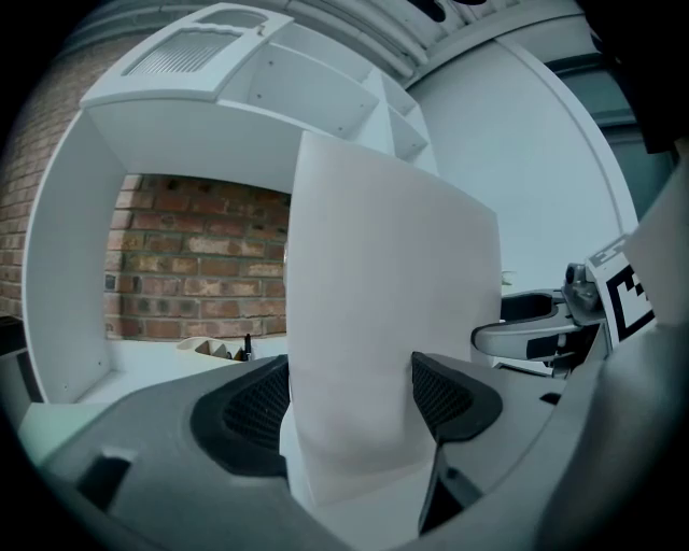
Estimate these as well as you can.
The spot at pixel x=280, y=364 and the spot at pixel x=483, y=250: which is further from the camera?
the spot at pixel x=483, y=250
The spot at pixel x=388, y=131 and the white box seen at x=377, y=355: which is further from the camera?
the spot at pixel x=388, y=131
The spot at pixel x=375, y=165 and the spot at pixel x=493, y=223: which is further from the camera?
the spot at pixel x=493, y=223
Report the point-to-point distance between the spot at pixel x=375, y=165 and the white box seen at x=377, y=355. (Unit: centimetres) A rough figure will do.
13 cm
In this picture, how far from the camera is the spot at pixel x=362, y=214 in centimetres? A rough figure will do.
10 cm
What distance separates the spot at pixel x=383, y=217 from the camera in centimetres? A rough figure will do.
11 cm
